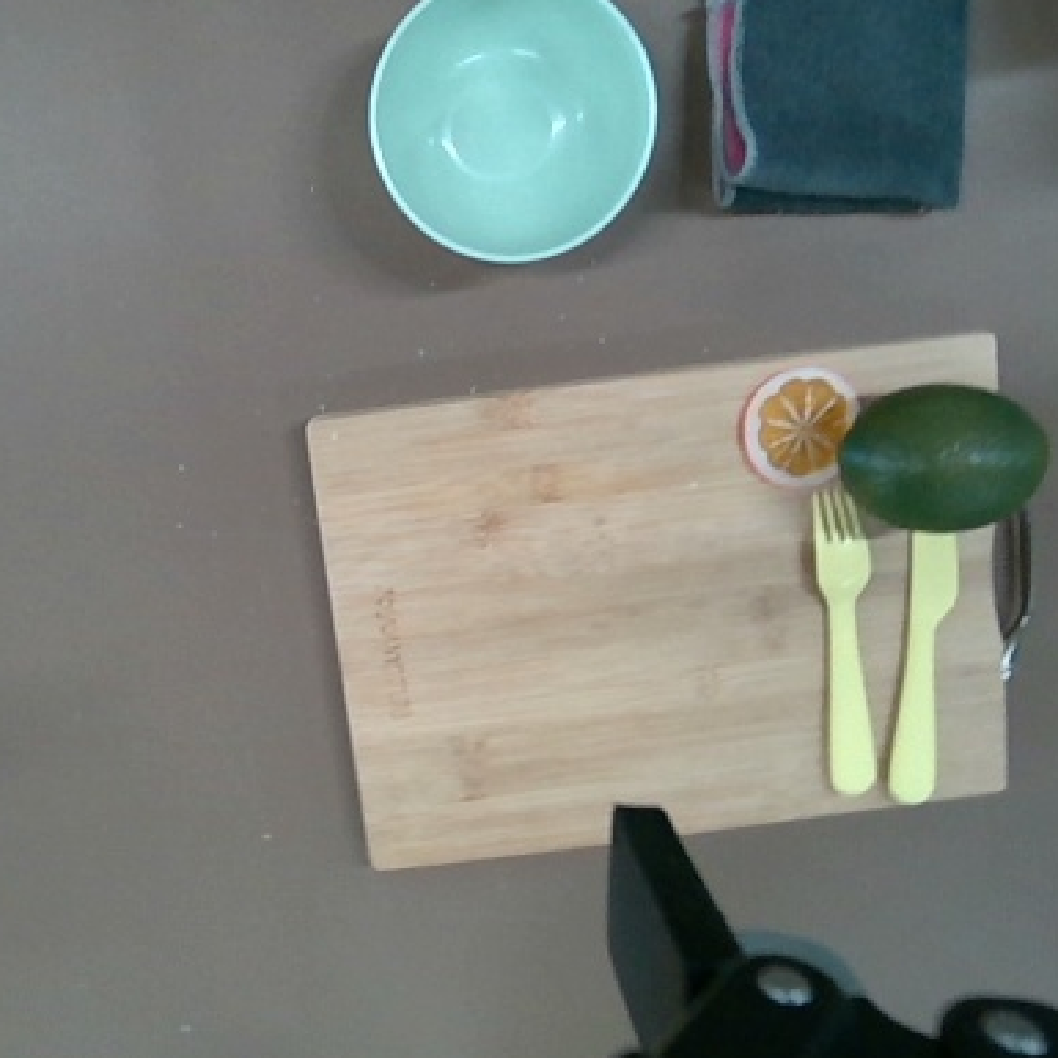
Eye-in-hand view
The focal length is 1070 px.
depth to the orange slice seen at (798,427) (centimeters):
49.7
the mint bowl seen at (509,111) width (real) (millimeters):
119
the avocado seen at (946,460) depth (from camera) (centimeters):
44.7
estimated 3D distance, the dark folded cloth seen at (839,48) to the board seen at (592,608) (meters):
0.279
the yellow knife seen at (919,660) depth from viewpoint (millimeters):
518
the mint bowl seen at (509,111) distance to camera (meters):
0.480
